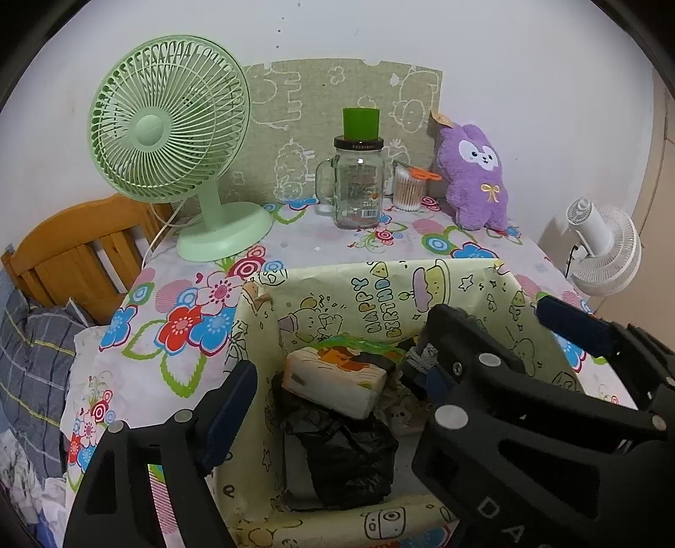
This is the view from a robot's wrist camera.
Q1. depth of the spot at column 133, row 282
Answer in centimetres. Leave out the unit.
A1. 52.3

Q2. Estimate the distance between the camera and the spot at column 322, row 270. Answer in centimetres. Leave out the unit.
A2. 16.9

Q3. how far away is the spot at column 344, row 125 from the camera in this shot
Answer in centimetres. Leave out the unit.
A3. 30.8

